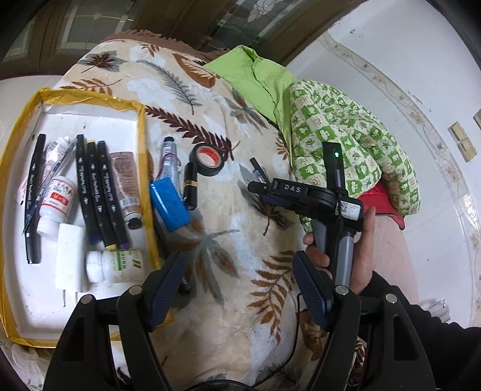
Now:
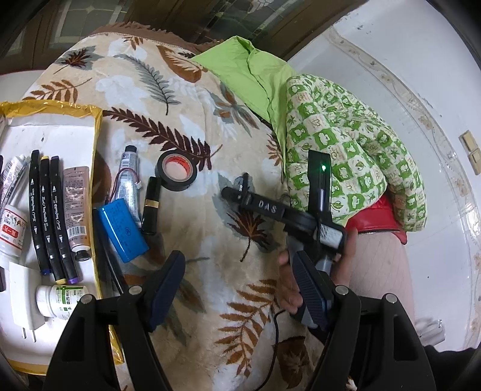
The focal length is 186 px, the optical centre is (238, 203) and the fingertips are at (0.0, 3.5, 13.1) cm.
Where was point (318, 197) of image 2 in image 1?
[335, 177]
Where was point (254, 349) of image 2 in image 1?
[282, 311]
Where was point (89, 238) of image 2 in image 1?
[141, 207]
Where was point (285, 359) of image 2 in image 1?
[306, 328]
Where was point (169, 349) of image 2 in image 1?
[210, 312]
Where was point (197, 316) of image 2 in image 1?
[233, 281]
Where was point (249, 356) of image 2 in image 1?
[278, 317]
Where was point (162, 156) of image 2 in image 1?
[196, 146]
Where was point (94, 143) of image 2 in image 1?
[138, 133]
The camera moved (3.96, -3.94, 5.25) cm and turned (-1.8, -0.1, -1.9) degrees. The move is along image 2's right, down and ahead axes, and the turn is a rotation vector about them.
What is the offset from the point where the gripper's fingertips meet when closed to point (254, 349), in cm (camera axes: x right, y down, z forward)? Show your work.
Match in image 1: (282, 311)
Lens distortion: too large to triangulate
Depth by eye ≈ 20.9 cm
Right of the camera ≈ 2.3 cm
Down from the camera ≈ 21.3 cm
From the fingertips = (right, down, depth) - fingertips = (2.3, 21.3, 20.9) - (0.0, 3.5, 13.1) = (2.3, 17.8, 7.8) cm
Between the fingers? no
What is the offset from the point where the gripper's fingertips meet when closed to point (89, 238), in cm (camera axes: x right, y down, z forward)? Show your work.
Match in image 1: (141, 207)
Lens distortion: too large to triangulate
Depth by eye ≈ 13.6 cm
Right of the camera ≈ -14.7 cm
Down from the camera ≈ 3.4 cm
From the fingertips = (right, down, depth) - fingertips = (-14.7, 3.4, 13.6) - (0.0, 3.5, 13.1) = (-14.7, -0.1, 0.5) cm
Between the fingers? no
